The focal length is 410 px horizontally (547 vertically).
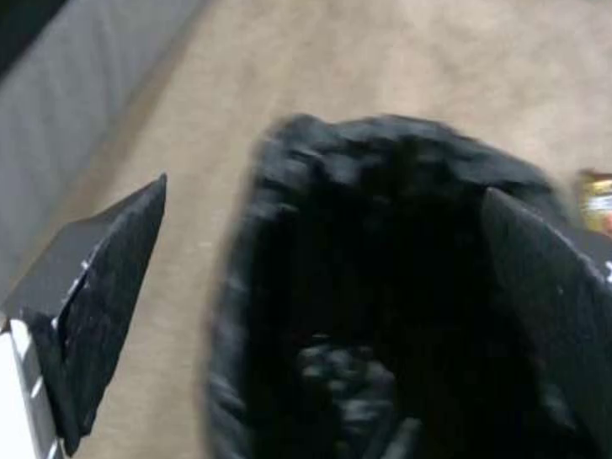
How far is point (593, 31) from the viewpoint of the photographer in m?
0.855

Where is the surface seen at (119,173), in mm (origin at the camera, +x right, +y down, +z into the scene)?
(-264, -59, 571)

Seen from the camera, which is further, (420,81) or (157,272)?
(420,81)

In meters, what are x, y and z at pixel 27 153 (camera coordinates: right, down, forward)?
(-0.292, -0.059, 0.416)

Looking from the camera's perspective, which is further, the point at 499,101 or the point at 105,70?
the point at 499,101

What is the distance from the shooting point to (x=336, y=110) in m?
0.666

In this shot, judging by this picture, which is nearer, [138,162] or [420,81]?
[138,162]

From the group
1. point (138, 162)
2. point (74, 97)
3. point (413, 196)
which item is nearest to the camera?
point (413, 196)

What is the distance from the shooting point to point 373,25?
761 mm

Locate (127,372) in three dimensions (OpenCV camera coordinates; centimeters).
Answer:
(-20.4, 12.3, 47.0)

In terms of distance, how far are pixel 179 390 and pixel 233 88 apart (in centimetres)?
36.2

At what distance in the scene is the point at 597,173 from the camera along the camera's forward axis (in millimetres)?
679

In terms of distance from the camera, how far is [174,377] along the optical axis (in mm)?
477

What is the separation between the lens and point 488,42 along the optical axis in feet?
2.605

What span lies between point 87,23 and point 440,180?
39.4 cm

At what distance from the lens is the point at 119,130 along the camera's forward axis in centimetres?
55.8

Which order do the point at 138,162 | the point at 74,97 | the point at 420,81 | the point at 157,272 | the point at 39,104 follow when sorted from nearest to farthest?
the point at 39,104
the point at 74,97
the point at 157,272
the point at 138,162
the point at 420,81

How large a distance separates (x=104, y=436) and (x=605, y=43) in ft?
3.374

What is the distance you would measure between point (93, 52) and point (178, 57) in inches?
7.73

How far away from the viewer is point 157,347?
1.598ft

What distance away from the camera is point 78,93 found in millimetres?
460

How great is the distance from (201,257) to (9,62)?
263mm

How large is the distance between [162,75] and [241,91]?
123mm
